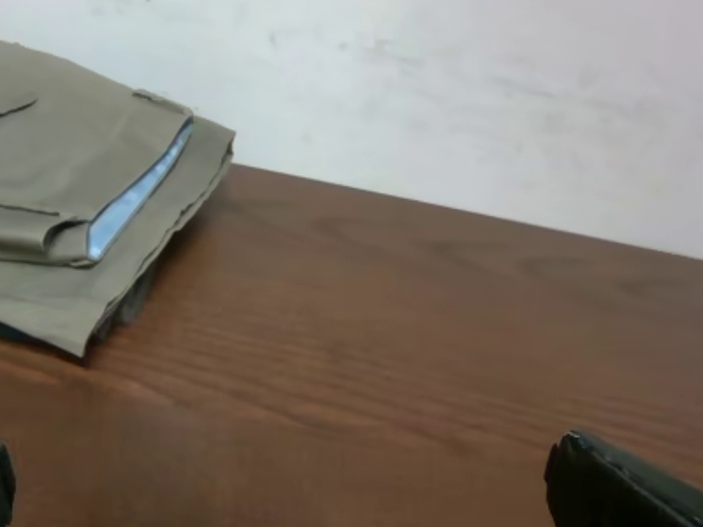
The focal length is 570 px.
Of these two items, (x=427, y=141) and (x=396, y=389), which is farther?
(x=427, y=141)

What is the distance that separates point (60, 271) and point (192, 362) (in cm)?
9.4

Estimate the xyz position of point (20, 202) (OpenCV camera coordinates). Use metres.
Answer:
(-0.198, -0.036, 0.318)

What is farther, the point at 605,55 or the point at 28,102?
the point at 605,55

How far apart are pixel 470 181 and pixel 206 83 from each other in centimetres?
29.7

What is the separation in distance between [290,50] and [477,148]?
0.218m

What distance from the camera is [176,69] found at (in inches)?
21.67

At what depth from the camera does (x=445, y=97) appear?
0.586 m

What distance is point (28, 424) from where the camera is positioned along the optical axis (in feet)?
0.882

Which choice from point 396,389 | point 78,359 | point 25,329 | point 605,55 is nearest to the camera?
point 25,329

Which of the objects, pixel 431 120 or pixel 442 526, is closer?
pixel 442 526

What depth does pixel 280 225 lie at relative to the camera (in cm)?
51.3

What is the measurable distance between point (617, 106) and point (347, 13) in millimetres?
287

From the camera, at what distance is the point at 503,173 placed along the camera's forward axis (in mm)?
632

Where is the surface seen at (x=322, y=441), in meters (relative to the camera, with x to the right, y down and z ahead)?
(-0.017, 0.099, 0.317)

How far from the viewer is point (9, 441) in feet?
0.845

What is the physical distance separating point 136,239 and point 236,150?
0.901ft

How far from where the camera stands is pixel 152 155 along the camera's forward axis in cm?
40.0

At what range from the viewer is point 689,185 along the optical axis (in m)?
0.655

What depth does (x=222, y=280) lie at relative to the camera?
1.370 feet

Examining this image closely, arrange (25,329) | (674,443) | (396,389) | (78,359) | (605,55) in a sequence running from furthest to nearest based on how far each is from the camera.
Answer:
(605,55)
(674,443)
(396,389)
(78,359)
(25,329)

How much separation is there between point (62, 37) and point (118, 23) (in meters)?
0.060

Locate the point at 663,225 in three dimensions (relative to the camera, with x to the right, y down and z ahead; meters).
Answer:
(0.344, -0.042, 0.680)
